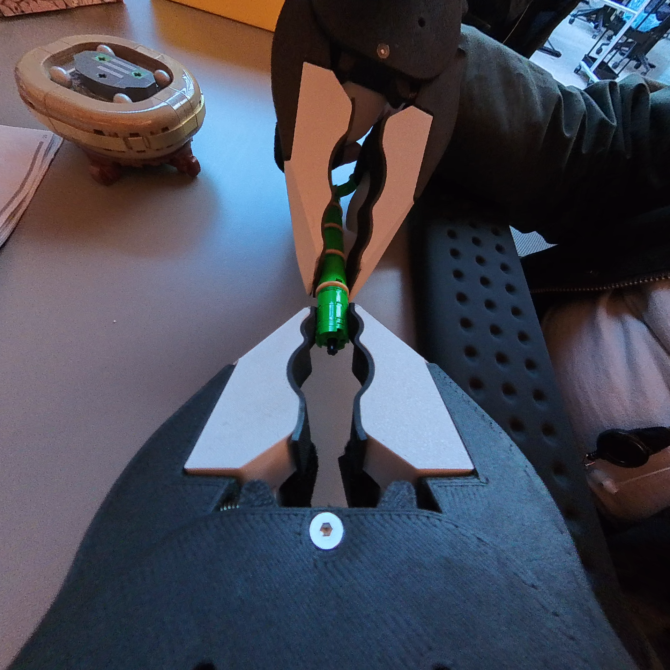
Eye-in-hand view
Which lies at a shorter distance from the camera: the surface at [587, 144] or the surface at [439, 124]?
=> surface at [439, 124]
Work out whether the surface at [478, 259] or the surface at [313, 459] is the more distant one.
=> surface at [478, 259]
Compute the norm of the vector from the surface at [429, 267] to the surface at [102, 207]. Report lengths in centimeters.
=> 23.9
